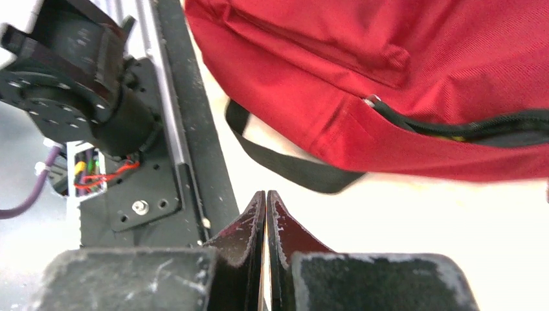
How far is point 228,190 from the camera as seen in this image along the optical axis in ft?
0.910

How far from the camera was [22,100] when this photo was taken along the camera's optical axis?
17.5 centimetres

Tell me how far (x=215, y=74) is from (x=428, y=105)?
189 millimetres

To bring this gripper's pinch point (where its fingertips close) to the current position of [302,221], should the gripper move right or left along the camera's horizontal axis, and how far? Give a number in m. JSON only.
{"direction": "right", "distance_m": 0.029}

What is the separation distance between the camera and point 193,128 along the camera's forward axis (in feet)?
1.029

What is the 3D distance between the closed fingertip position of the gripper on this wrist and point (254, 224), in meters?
0.053

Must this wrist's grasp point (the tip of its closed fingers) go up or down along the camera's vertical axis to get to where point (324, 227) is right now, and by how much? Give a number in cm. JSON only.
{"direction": "down", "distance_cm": 4.0}

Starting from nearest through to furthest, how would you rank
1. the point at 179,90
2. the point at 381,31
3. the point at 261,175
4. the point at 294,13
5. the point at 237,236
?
1. the point at 237,236
2. the point at 381,31
3. the point at 294,13
4. the point at 261,175
5. the point at 179,90

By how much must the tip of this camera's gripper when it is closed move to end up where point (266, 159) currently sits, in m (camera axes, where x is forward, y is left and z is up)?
(0.106, 0.004, 0.019)

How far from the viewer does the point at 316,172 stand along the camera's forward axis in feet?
0.776

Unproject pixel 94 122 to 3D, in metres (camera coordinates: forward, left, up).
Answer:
(0.211, 0.137, 0.027)

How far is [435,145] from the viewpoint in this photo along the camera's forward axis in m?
0.175

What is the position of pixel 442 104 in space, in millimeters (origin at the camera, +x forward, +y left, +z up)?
(198, -119, 38)

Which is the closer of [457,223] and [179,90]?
[457,223]

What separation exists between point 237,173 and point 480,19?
0.820 ft

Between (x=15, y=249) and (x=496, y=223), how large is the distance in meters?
0.440

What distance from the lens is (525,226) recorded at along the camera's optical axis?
0.712 feet

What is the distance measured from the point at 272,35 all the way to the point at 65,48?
15.7 cm

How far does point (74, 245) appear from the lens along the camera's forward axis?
0.264 meters

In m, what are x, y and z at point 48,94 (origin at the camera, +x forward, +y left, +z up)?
(0.174, 0.142, 0.040)

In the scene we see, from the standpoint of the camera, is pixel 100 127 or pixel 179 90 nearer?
pixel 100 127

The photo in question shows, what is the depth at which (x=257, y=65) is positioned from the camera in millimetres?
254

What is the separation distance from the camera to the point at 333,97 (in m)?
0.231

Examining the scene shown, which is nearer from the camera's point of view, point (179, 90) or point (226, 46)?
point (226, 46)

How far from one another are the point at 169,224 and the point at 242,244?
206 millimetres

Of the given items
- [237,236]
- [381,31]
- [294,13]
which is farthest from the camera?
[294,13]
